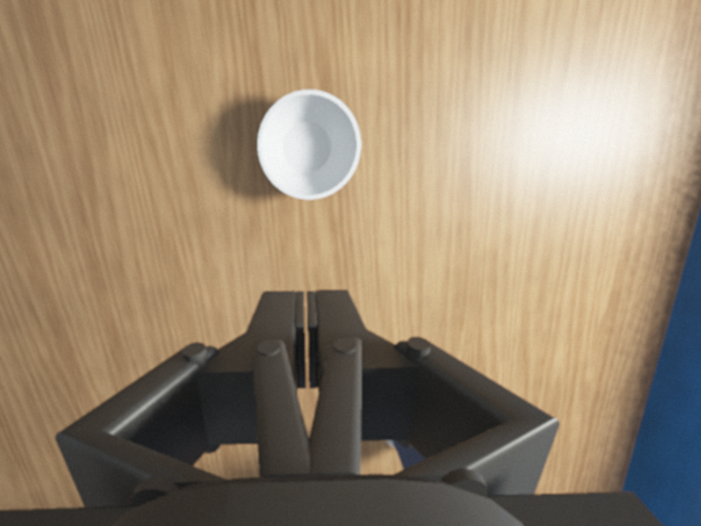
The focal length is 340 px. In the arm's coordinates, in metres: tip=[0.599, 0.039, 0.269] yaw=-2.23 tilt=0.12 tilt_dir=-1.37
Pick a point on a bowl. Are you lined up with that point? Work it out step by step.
Bowl: at (309, 144)
Going straight down, the gripper lands at: (284, 203)
Error right in the image: about 0.026 m
Error up in the image: about 0.055 m
Image right, in the arm's axes = (cos(yaw), sin(yaw)) = (cos(-2.23), sin(-2.23)) = (-0.612, -0.790)
Image up, in the arm's axes = (-sin(yaw), cos(yaw)) = (0.790, -0.612)
Move = error right * image right + error up * image up = 0.026 * (-0.612, -0.790) + 0.055 * (0.790, -0.612) = (0.028, -0.054) m
New position = tip + move = (0.599, 0.039) + (0.028, -0.054) = (0.627, -0.015) m
Length of the move = sqrt(0.028^2 + (-0.054)^2) = 0.061 m
Lined up (within 0.02 m)? 0.061 >= 0.02, so no
